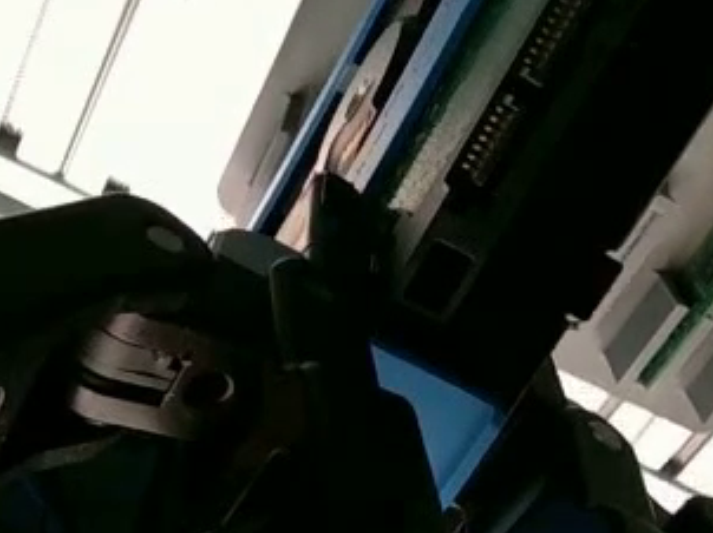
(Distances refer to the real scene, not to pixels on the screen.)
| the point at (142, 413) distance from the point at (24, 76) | 24 centimetres |
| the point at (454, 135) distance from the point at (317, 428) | 5 centimetres |
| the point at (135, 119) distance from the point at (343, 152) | 14 centimetres |
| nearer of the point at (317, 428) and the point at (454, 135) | the point at (317, 428) |
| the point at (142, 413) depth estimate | 11 centimetres |
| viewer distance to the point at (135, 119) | 32 centimetres |
